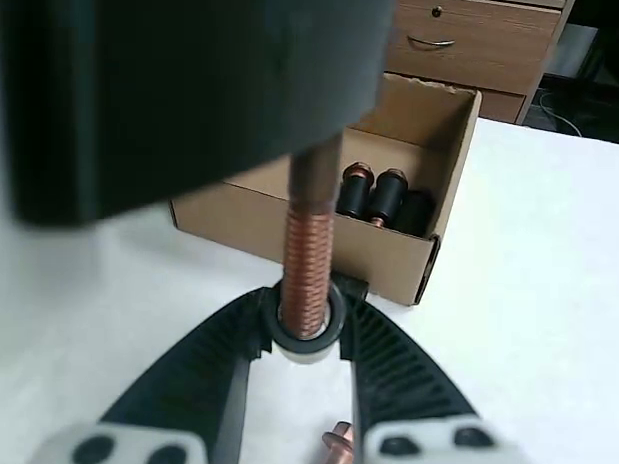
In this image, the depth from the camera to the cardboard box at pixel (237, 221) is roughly 29.0 centimetres.
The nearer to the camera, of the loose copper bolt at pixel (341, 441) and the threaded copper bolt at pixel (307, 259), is the threaded copper bolt.
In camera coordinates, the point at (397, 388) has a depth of 9.5 centimetres.
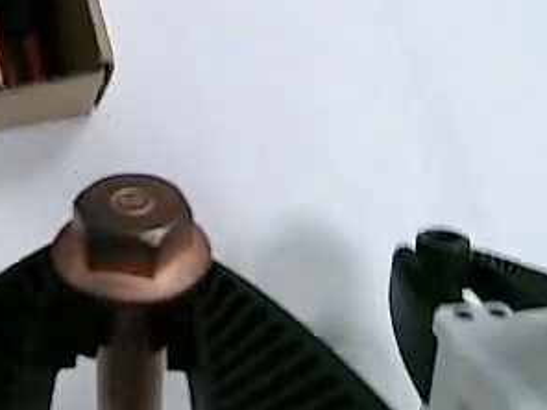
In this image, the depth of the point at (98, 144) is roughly 32.2 centimetres.
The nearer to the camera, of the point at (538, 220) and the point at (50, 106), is the point at (50, 106).
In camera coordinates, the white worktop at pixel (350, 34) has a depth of 36.8 centimetres.
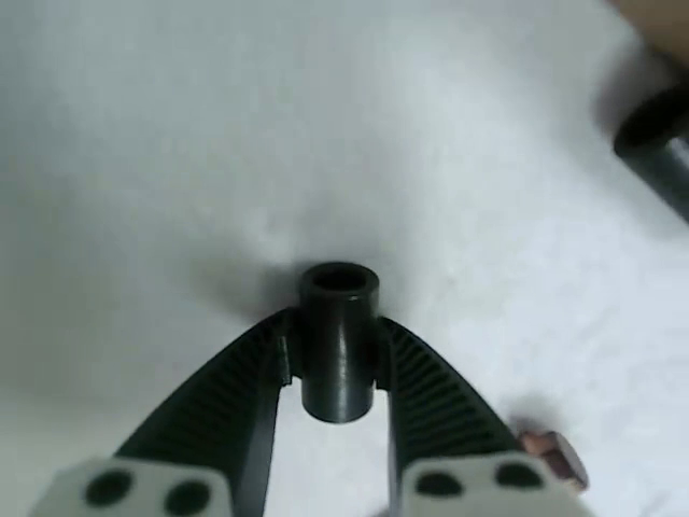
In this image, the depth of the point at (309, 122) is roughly 13.3 centimetres.
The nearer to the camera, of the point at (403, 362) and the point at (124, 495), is the point at (124, 495).
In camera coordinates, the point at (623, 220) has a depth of 14.3 centimetres.
